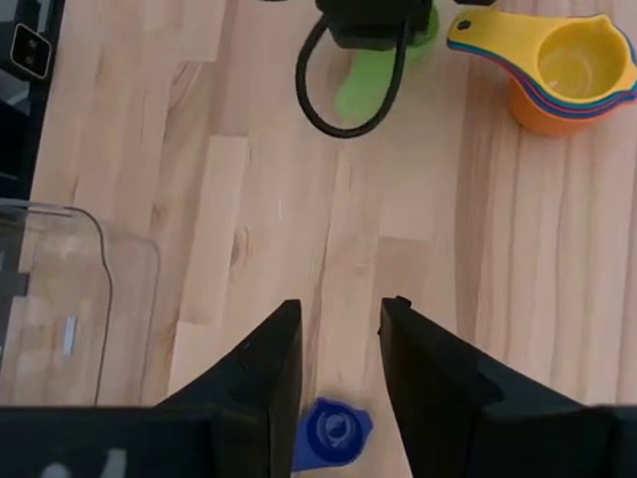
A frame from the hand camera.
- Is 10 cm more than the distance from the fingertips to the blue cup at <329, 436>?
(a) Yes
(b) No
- b
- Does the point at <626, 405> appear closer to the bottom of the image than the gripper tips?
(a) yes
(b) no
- a
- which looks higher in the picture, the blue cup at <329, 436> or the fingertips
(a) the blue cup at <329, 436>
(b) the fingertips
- b
